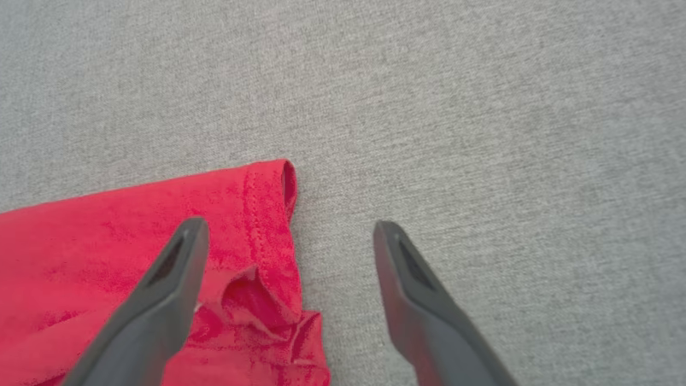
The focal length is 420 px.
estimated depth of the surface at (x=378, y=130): 0.18 metres
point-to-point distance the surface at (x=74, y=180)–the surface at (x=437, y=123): 0.18 metres
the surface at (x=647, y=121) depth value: 0.16 metres
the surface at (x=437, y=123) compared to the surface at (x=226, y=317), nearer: the surface at (x=226, y=317)
